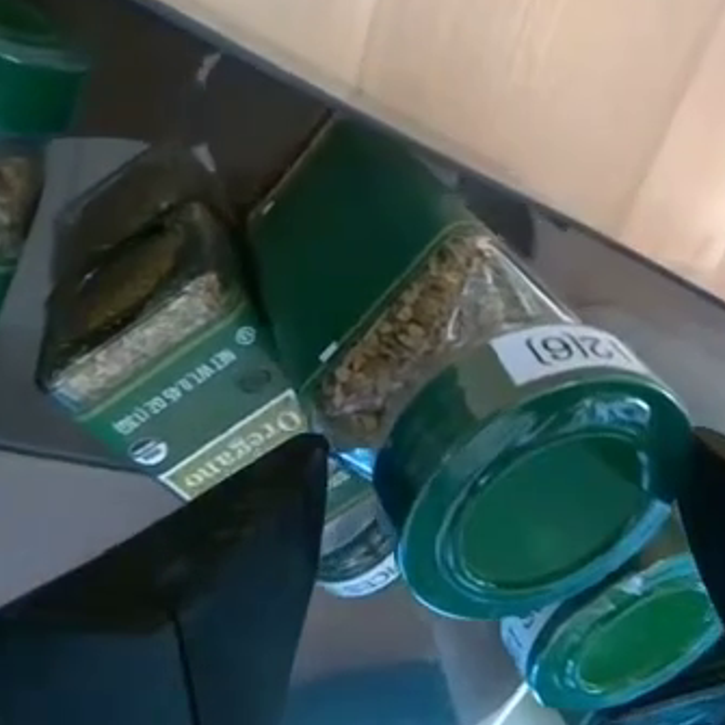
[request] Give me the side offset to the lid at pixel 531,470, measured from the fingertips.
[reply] right by 0.003 meters
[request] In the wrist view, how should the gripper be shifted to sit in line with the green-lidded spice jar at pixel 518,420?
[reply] right by 0.001 meters, up by 0.016 meters
